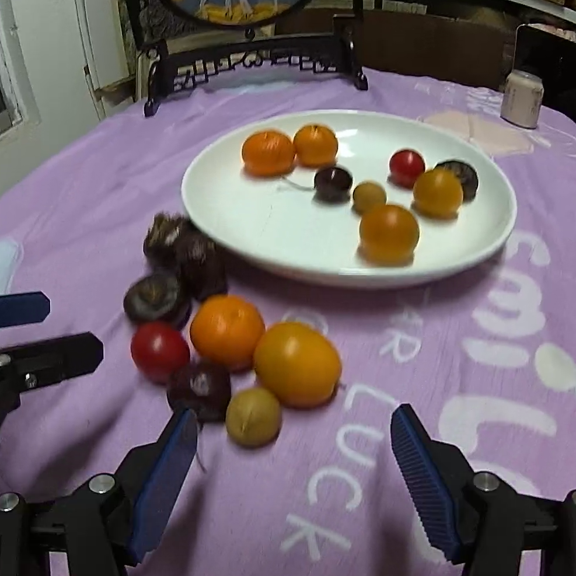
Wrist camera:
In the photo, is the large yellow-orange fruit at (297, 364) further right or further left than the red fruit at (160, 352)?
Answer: right
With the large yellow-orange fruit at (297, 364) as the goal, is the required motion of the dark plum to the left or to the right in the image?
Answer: right
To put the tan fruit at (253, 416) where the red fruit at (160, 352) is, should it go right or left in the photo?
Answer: left
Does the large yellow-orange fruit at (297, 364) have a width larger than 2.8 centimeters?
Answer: yes
